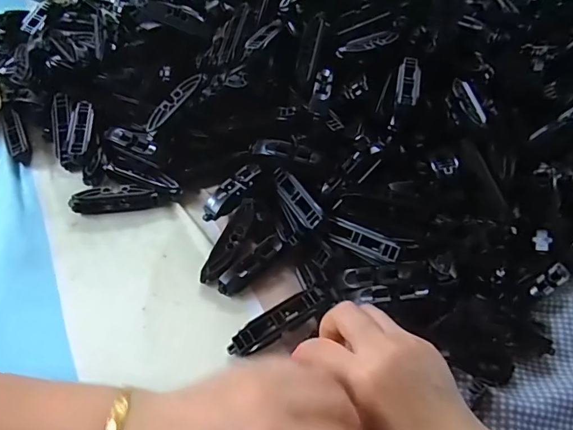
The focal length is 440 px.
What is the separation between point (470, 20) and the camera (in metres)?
0.453

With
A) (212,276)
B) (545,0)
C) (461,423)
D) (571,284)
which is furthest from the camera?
(545,0)

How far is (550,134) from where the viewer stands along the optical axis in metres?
0.435

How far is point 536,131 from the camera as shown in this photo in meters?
0.439

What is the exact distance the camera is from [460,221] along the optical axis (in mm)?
369

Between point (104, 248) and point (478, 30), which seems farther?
point (478, 30)

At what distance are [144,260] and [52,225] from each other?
3.59 inches

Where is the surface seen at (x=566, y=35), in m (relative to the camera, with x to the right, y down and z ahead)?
(0.303, -0.195, 0.502)

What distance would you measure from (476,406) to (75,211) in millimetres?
354

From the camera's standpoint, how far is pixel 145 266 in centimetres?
36.1

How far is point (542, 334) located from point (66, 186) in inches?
16.88

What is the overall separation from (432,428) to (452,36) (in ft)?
1.178

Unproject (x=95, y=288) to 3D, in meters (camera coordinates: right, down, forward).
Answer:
(-0.152, 0.059, 0.344)

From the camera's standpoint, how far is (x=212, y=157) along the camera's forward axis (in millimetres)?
415

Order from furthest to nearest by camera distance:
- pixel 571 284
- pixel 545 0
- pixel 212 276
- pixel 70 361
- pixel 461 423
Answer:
1. pixel 545 0
2. pixel 571 284
3. pixel 212 276
4. pixel 70 361
5. pixel 461 423

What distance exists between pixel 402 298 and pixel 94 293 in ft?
0.781

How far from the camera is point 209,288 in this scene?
355 mm

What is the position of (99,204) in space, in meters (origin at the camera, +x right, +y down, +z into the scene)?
(-0.168, -0.009, 0.390)

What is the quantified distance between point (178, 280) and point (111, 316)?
0.188 ft

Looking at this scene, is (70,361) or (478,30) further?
(478,30)

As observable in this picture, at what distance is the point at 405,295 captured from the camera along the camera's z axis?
34.1cm

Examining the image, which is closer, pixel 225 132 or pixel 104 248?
pixel 104 248

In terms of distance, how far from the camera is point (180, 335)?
324 mm
